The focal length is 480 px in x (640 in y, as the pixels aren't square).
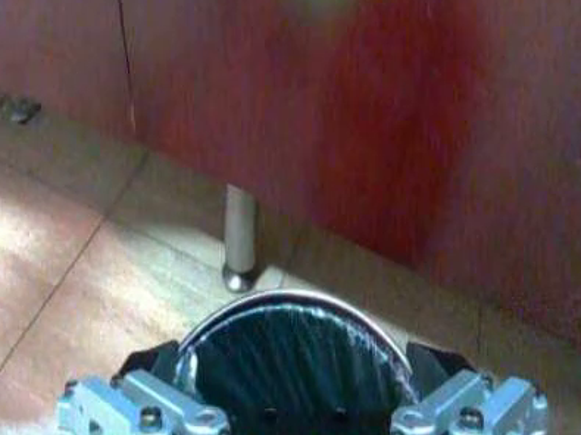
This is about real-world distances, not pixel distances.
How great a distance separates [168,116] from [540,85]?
1.197 ft

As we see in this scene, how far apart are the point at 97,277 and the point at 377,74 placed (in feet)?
1.62

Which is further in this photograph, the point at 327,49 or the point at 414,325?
the point at 414,325

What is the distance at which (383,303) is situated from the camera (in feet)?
2.41

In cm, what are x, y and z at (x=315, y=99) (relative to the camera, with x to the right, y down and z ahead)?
(2.2, -8.3, 44.5)

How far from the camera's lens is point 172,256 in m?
0.73

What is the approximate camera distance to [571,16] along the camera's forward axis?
33.3cm

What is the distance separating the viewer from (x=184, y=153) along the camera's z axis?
0.55 m

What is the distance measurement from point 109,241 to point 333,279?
35.2cm

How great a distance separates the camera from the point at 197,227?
767 millimetres

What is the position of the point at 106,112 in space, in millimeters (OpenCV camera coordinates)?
(-222, -95, 561)

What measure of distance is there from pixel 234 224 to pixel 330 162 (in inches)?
8.49

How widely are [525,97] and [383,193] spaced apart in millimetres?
145

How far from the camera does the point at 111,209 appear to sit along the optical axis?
768mm

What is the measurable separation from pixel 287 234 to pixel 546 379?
40.7cm

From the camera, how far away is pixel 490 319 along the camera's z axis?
2.423ft

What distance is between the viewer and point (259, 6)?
0.41m

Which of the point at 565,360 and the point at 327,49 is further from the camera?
the point at 565,360

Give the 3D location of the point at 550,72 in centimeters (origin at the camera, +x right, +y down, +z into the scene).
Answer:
(19.2, -8.1, 35.9)

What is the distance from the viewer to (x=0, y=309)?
0.66 m

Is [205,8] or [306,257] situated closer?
[205,8]
